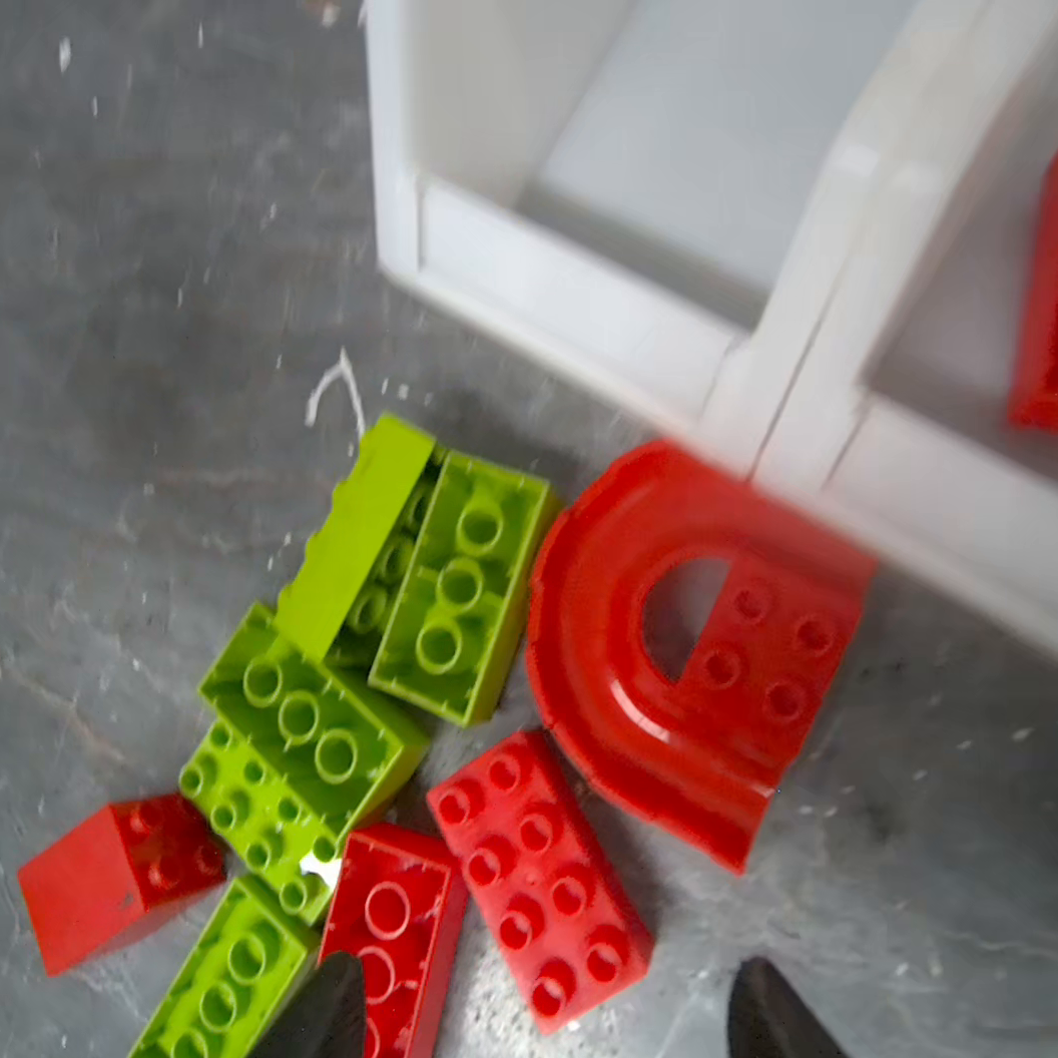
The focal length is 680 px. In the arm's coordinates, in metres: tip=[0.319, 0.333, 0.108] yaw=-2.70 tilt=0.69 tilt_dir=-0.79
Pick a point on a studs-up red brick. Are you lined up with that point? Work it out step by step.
Studs-up red brick: pixel (553, 904)
Going straight down, the gripper lands at: (634, 859)
Offset right in the image ≈ -0.017 m
Offset up in the image ≈ -0.006 m
Image right, in the arm's axes = (cos(yaw), sin(yaw)) = (cos(-2.70), sin(-2.70)) = (-0.904, -0.427)
Image up, in the arm's axes = (-sin(yaw), cos(yaw)) = (0.427, -0.904)
Move = offset right × image right + offset up × image up = -0.017 × (-0.904, -0.427) + (-0.006) × (0.427, -0.904) = (0.013, 0.013) m
Goal = tip + move = (0.319, 0.333) + (0.013, 0.013) = (0.332, 0.346) m
Length of the move = √(0.013² + 0.013²) = 0.018 m
Lined up (within 0.02 m)? 0.018 < 0.02, so yes
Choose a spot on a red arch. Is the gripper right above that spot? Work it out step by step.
Red arch: pixel (686, 748)
Going straight down, the gripper lands at: (634, 859)
Offset right in the image ≈ 0.015 m
Offset up in the image ≈ 0.028 m
Image right, in the arm's axes = (cos(yaw), sin(yaw)) = (cos(-2.70), sin(-2.70)) = (-0.904, -0.427)
Image up, in the arm's axes = (-sin(yaw), cos(yaw)) = (0.427, -0.904)
Move = offset right × image right + offset up × image up = 0.015 × (-0.904, -0.427) + 0.028 × (0.427, -0.904) = (-0.002, -0.032) m
Goal = tip + move = (0.319, 0.333) + (-0.002, -0.032) = (0.317, 0.301) m
Length of the move = √((-0.002)² + (-0.032)²) = 0.032 m
Lined up (within 0.02 m)? 0.032 ≥ 0.02, so no
